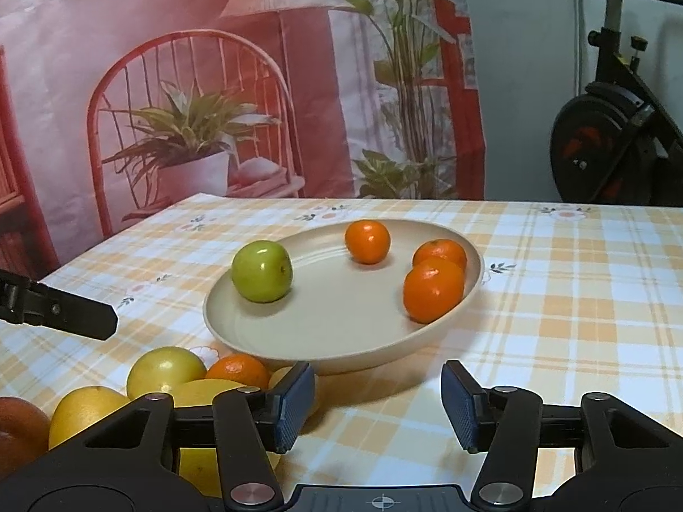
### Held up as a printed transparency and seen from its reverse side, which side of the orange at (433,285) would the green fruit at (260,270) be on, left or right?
right

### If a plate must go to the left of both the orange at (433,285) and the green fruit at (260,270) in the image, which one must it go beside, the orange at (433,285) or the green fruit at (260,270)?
the green fruit

